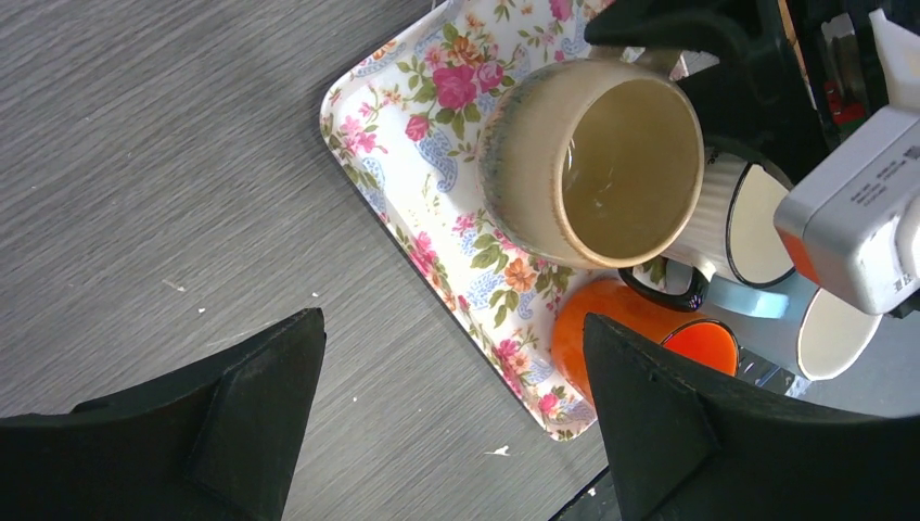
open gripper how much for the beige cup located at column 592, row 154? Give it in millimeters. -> roughly 104 millimeters
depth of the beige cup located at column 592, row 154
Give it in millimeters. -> roughly 247 millimeters
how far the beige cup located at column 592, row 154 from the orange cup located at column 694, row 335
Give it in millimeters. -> roughly 118 millimeters
